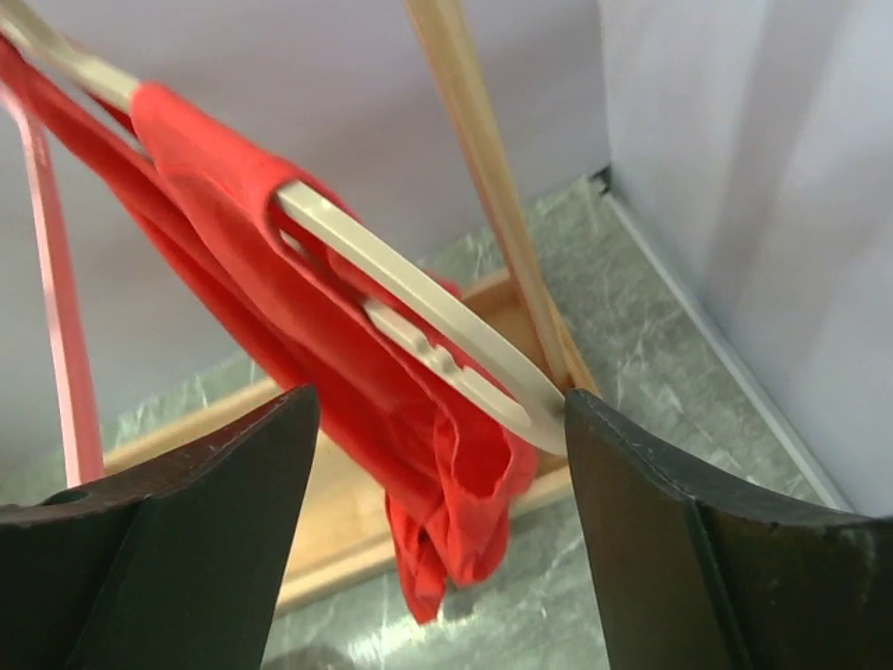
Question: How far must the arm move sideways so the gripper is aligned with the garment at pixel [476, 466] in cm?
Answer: right 1.7

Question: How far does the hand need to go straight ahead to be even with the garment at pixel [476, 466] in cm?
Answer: 7.8

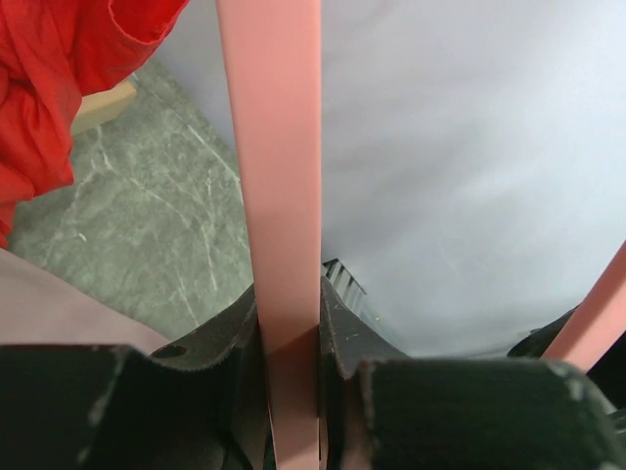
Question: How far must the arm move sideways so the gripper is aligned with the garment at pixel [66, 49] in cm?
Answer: left 17.4

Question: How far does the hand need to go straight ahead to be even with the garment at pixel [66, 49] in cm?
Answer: 19.4

